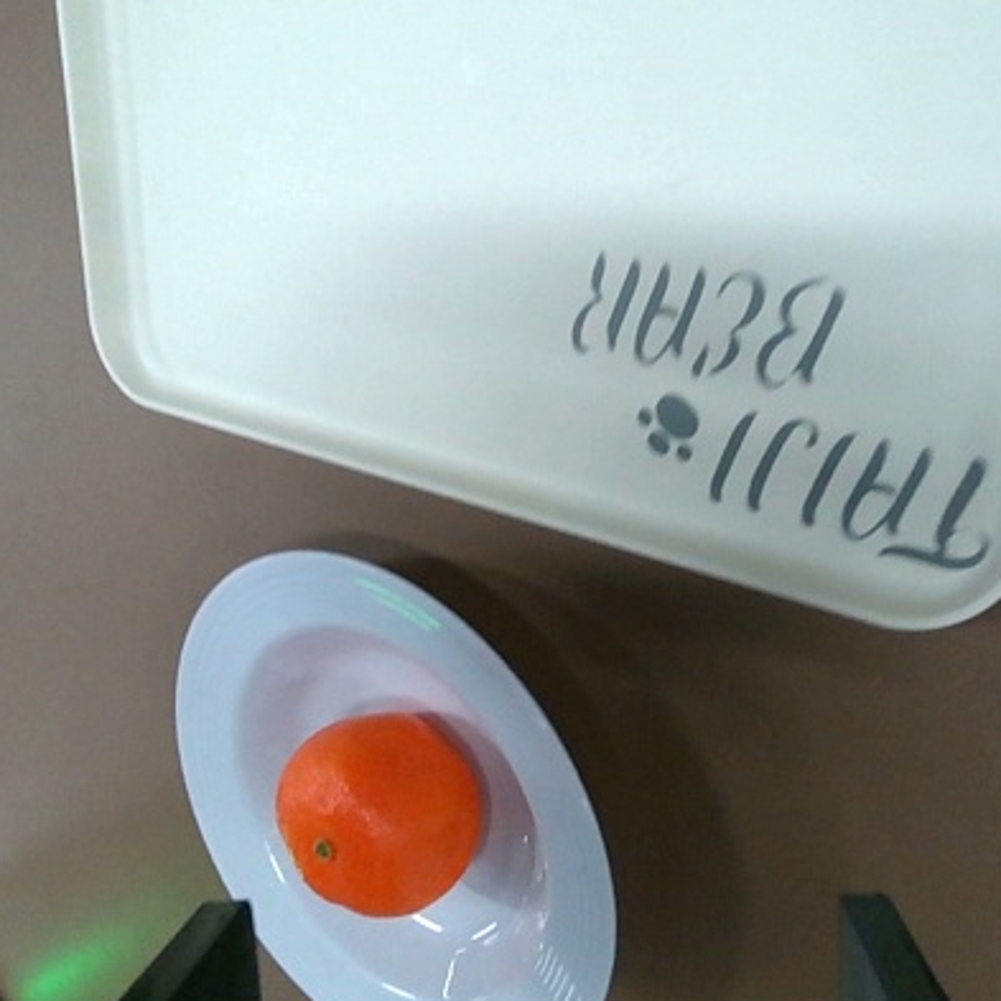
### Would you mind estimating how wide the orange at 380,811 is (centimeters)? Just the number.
7.2

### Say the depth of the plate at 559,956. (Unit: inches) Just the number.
13.6

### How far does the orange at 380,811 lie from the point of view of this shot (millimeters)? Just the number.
339

